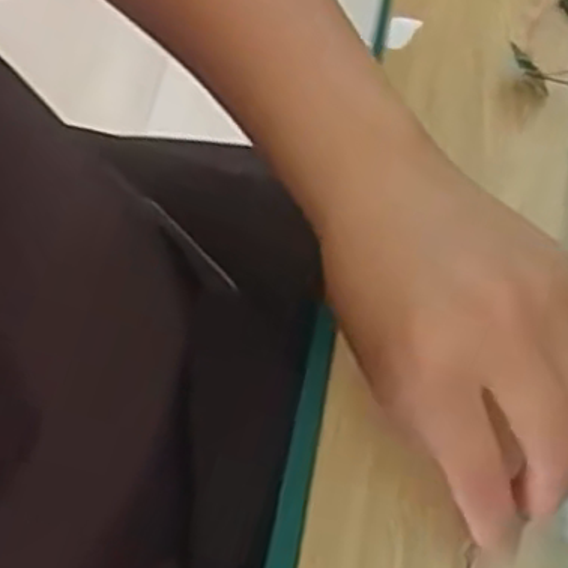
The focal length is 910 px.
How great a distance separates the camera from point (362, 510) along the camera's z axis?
0.328 meters

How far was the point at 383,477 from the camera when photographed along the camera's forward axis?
0.328 meters

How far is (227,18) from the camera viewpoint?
0.322 meters

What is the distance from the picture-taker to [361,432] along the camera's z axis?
33.1cm

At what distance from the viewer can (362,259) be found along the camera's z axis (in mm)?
286

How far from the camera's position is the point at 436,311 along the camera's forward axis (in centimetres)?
26.4

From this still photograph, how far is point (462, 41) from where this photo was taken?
0.401 meters

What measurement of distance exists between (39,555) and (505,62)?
26.8 centimetres

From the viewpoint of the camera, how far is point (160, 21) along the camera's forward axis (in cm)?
36.7

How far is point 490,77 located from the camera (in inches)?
15.47

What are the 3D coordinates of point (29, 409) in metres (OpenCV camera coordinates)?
(-0.078, 0.039, 0.299)

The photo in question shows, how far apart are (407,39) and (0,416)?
0.229 meters

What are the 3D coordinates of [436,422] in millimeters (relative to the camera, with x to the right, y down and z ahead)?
(46, 42, 270)

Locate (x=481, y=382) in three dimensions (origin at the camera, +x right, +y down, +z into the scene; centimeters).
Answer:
(5.8, 2.9, 26.1)
